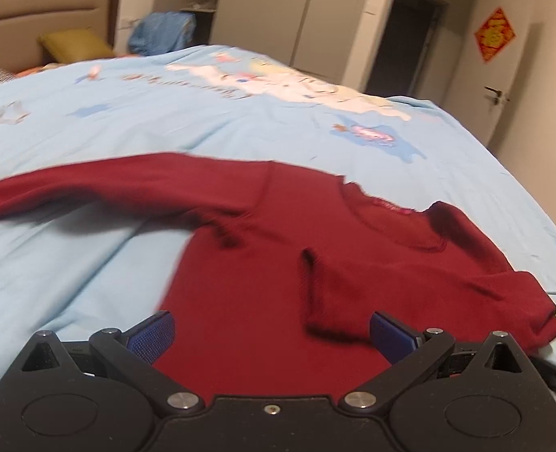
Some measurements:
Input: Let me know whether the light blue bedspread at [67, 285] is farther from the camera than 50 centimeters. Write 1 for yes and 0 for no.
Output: 0
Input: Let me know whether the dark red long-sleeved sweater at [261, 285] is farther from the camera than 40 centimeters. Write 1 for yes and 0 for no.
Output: 0
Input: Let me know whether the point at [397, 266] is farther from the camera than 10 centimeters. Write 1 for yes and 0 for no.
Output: 1
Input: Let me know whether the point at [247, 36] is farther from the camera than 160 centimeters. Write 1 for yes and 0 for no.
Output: 1
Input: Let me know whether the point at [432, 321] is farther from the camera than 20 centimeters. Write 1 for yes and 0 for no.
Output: 1
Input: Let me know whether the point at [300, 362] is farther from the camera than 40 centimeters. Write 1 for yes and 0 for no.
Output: 0
